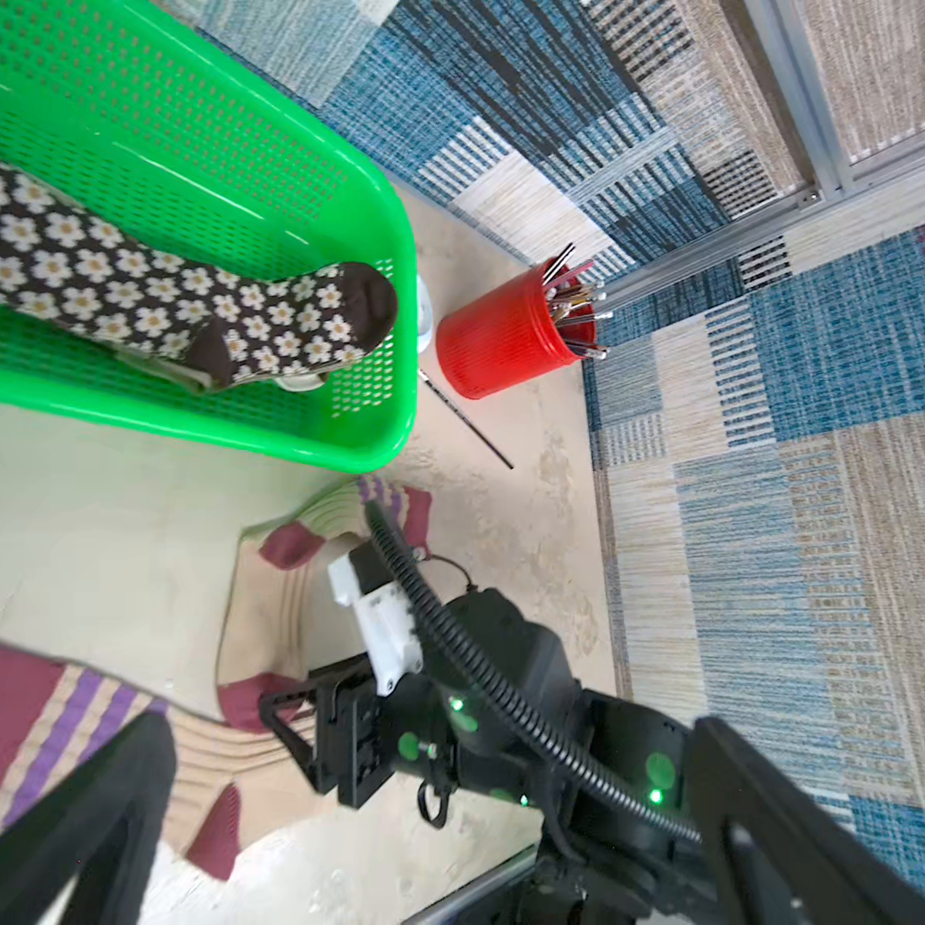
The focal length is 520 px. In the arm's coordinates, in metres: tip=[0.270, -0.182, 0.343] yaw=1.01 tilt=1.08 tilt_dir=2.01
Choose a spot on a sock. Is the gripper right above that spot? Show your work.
Sock: at (215, 329)
Spot straight below the gripper: (63, 688)
Error right in the image ≈ 0.028 m
Error up in the image ≈ 0.216 m
Image right, in the arm's axes = (cos(yaw), sin(yaw)) = (cos(1.01), sin(1.01)) = (0.532, 0.847)
Image up, in the arm's axes = (-sin(yaw), cos(yaw)) = (-0.847, 0.532)
Move = error right × image right + error up × image up = 0.028 × (0.532, 0.847) + 0.216 × (-0.847, 0.532) = (-0.168, 0.139) m
Target = tip + move = (0.270, -0.182) + (-0.168, 0.139) = (0.102, -0.043) m
Distance to move = √((-0.168)² + 0.139²) = 0.218 m
Lined up (within 0.02 m)? 0.218 ≥ 0.02, so no
